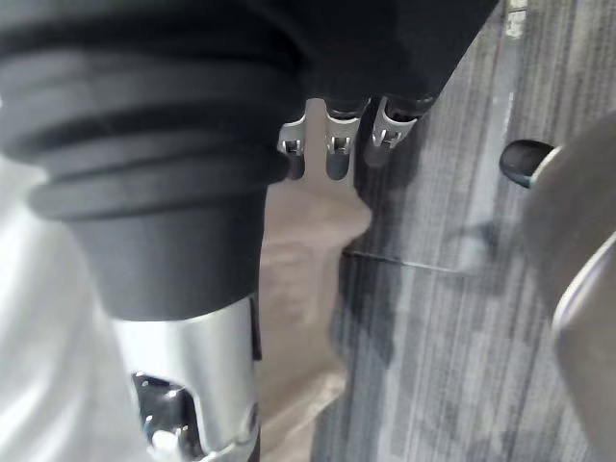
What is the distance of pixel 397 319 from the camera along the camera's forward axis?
641 millimetres

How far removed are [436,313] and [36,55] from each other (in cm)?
66.1

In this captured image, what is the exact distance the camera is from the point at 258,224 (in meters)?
0.066

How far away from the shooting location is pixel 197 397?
0.061m

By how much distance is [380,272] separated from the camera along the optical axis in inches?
25.40

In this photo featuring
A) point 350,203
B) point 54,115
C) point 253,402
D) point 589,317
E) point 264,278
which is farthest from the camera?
point 350,203

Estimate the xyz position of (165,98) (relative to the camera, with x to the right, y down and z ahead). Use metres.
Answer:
(-0.021, -0.022, 0.045)

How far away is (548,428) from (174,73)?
2.494 feet

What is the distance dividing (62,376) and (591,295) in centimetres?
24.1

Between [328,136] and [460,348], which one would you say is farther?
[460,348]

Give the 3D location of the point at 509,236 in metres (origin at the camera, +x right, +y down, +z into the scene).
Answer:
(0.367, -0.010, 0.512)

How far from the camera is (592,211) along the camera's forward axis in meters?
0.163

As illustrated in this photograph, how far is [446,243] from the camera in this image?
0.568 metres

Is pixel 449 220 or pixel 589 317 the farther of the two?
pixel 449 220

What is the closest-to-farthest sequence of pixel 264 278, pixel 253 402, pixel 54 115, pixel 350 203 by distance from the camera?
pixel 54 115 → pixel 253 402 → pixel 264 278 → pixel 350 203

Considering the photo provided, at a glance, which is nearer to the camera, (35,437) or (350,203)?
(35,437)

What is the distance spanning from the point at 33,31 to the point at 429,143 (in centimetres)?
61.1

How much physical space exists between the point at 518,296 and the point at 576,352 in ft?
1.560

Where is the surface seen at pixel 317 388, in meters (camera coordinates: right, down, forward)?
(0.021, 0.183, 0.364)

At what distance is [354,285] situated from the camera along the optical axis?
0.684m

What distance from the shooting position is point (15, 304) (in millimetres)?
120

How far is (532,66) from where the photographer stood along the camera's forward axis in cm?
46.0

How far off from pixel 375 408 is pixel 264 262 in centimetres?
61.8
